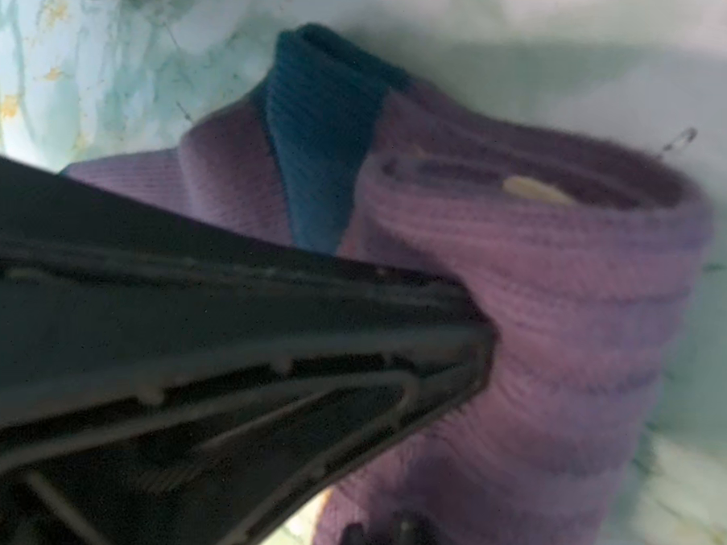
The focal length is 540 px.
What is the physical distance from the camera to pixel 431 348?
7.6cm

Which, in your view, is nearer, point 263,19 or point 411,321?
point 411,321

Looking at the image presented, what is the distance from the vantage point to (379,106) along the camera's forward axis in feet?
0.337

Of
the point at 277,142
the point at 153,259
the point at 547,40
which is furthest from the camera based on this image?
the point at 277,142

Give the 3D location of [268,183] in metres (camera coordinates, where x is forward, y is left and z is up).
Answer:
(0.116, 0.020, 0.018)

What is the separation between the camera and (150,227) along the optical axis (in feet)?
0.242

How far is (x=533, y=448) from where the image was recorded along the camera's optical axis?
7.8 cm

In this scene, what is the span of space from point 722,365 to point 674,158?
30 millimetres

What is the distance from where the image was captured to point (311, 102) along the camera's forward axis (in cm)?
10.6

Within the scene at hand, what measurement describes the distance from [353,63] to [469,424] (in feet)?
0.227

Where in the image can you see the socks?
(550, 360)

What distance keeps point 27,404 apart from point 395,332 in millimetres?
42

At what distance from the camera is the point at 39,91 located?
0.791 feet

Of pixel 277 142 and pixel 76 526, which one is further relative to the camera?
pixel 277 142

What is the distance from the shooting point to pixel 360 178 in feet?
0.272

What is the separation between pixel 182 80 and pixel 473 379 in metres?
0.132

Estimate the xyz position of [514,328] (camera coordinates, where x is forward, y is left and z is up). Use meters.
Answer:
(0.073, -0.021, -0.007)

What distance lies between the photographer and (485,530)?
0.083m
